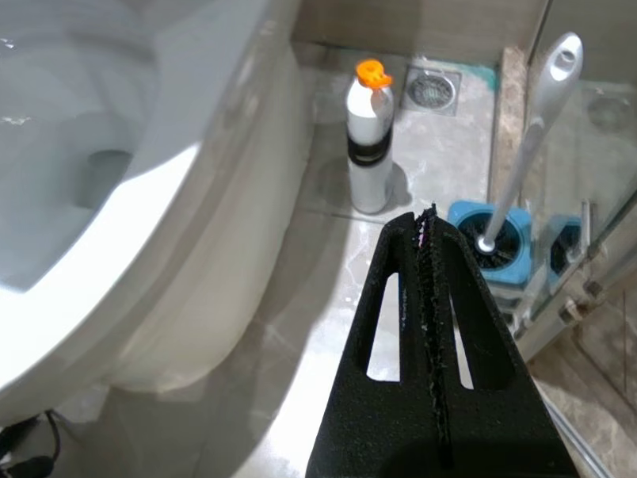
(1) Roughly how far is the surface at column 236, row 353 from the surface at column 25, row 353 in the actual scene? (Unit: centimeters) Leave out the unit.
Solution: 41.3
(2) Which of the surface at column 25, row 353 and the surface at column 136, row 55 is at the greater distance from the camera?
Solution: surface at column 136, row 55
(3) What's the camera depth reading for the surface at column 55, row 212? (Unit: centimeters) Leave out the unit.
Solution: 58.0
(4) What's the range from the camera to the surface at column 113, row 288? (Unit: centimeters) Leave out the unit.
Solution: 33.9
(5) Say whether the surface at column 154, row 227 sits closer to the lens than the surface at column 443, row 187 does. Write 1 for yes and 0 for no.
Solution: 1
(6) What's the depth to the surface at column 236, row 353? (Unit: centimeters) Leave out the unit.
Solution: 72.1
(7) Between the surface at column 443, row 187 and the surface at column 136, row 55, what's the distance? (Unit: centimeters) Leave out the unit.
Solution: 48.5
